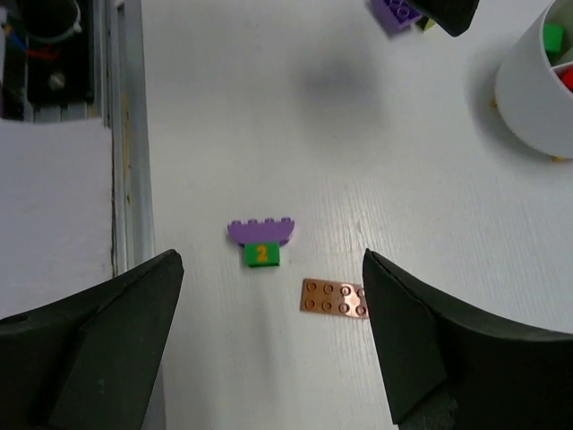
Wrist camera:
<question>Would cropping away the left half of this picture keep the square green lego at pixel [553, 33] in view?</question>
<answer>Yes.</answer>
<question>If the square green lego at pixel [553, 33] were pushed sideways until it fit snugly against the green brick at pixel [260, 254], which way would it travel in the photo, right or left?</question>
<answer>Left.</answer>
